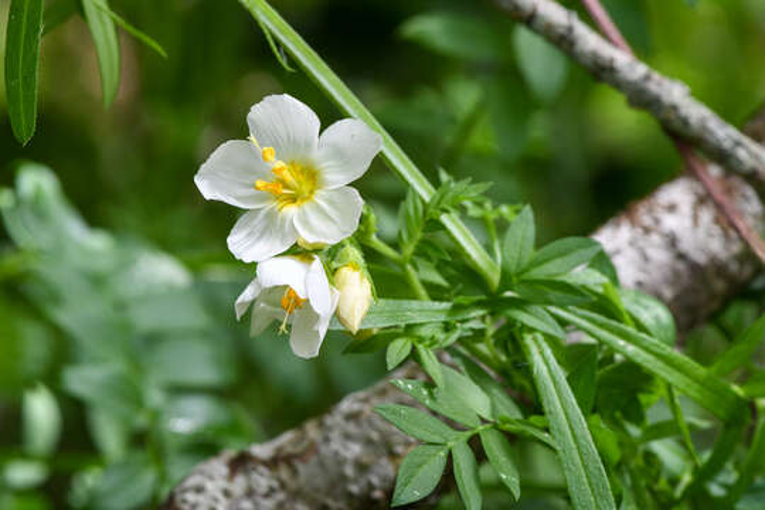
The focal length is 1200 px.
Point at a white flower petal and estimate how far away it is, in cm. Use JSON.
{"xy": [234, 176], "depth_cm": 16.0}
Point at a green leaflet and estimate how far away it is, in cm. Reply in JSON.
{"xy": [660, 361], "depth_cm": 17.2}
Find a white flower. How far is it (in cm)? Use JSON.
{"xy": [289, 179], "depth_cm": 15.9}
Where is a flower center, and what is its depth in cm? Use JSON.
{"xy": [288, 179], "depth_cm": 15.9}
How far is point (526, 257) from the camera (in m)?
0.168
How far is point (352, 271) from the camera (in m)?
0.154
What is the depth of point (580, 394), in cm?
16.4
